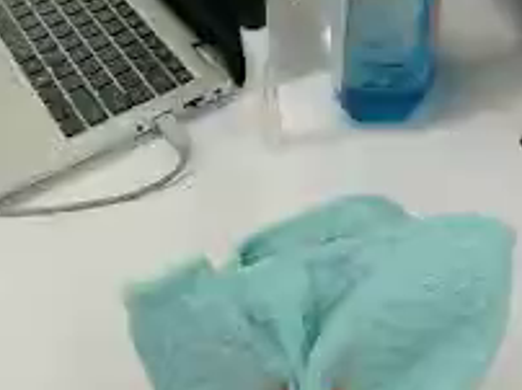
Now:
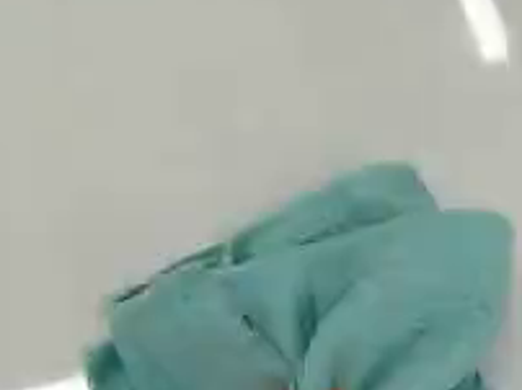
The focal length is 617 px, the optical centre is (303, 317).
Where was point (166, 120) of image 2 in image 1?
out of view
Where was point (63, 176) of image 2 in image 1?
out of view
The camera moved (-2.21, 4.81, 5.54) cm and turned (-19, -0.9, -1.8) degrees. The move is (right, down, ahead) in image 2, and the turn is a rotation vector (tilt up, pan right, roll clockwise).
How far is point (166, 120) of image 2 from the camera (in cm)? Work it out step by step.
In image 1: out of view, so can't triangulate
Depth ≈ 26.7 cm
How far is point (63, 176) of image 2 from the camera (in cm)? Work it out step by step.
In image 1: out of view, so can't triangulate
Depth ≈ 26.4 cm
